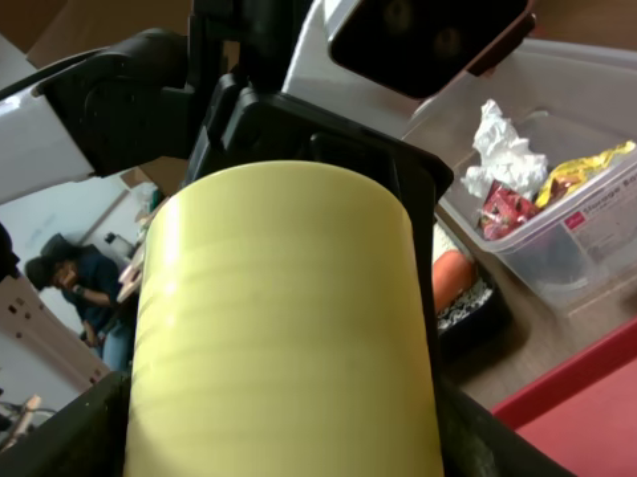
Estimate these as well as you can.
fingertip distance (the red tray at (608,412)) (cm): 29.6
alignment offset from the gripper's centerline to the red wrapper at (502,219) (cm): right: 22.1, down: 8.7
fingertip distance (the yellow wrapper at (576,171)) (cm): 40.2
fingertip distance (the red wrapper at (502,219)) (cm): 39.9
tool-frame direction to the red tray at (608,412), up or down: down
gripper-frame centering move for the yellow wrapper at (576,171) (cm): right: 26.5, down: 3.3
